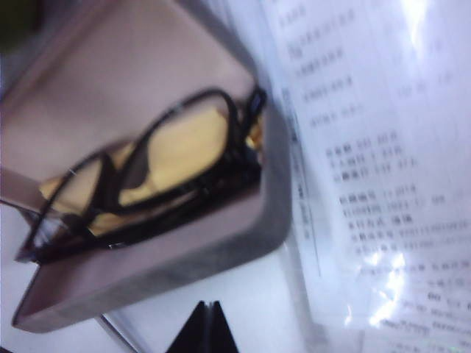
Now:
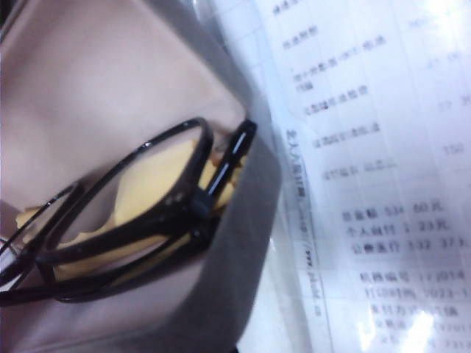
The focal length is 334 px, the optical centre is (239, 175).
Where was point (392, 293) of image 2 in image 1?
[364, 211]
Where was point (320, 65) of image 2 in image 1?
[308, 37]
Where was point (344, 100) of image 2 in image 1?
[325, 61]
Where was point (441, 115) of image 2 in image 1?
[394, 67]
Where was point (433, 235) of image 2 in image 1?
[392, 159]
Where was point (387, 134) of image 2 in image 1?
[357, 85]
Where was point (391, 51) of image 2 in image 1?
[359, 23]
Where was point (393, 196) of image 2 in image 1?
[362, 133]
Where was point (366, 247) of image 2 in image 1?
[344, 176]
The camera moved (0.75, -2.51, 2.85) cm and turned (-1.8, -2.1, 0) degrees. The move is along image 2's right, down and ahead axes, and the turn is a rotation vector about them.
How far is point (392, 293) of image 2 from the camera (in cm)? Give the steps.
Same point in image 1: (364, 211)
Lens distortion: small
Without the rotation = (364, 211) rotated by (1.8, 2.1, 0) degrees = (378, 201)
Disparity in y = 201 - 293 = -92 px
Pixels from centre = 201 - 175 = 26 px
Depth = (focal length * move down - pixels from centre * move ahead) / disparity = (334 * (-2.51) - 26 * 2.85) / (-92) = (-838.34 - 74.1) / (-92) = -912.44 / (-92) = 9.9 cm
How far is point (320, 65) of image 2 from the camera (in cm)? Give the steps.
Same point in image 1: (308, 37)
Lens distortion: small
Without the rotation = (308, 37) rotated by (1.8, 2.1, 0) degrees = (322, 23)
Disparity in y = 23 - 65 = -42 px
Pixels from centre = 23 - 175 = -152 px
Depth = (focal length * move down - pixels from centre * move ahead) / disparity = (334 * (-2.51) - (-152) * 2.85) / (-42) = (-838.34 - (-433.2)) / (-42) = -405.14 / (-42) = 9.6 cm
